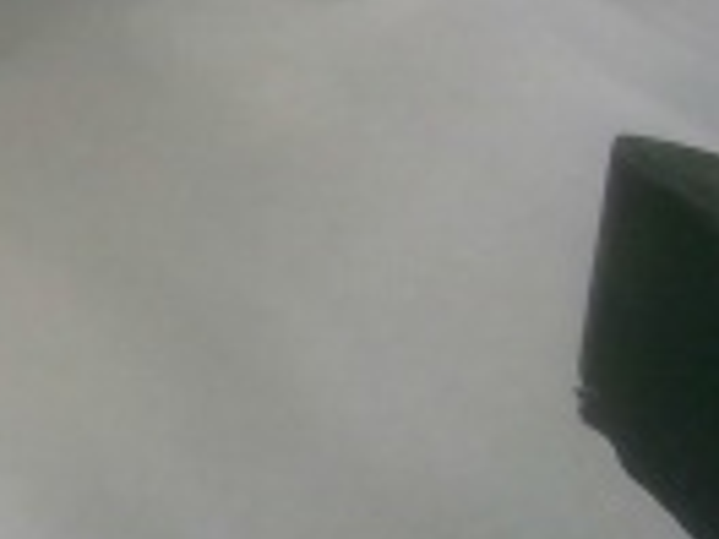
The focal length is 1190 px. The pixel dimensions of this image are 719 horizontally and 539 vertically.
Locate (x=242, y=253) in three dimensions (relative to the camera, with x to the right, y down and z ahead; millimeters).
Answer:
(-20, -3, 204)

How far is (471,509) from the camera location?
187 millimetres

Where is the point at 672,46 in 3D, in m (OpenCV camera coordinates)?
(0.056, -0.042, 0.234)

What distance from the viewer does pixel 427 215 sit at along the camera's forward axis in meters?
0.211

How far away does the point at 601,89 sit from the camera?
0.227m

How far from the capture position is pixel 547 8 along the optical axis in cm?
23.6

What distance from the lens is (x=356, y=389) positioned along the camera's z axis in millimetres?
194

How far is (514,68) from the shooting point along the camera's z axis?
228 millimetres

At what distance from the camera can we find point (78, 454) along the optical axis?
184 mm

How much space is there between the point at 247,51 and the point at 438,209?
0.157ft

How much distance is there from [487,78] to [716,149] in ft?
0.132

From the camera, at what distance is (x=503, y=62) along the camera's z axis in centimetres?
22.9

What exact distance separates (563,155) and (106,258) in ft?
0.270

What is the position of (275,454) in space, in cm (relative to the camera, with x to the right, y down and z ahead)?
(-1.4, 2.8, 18.8)

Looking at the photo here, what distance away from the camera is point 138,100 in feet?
0.714
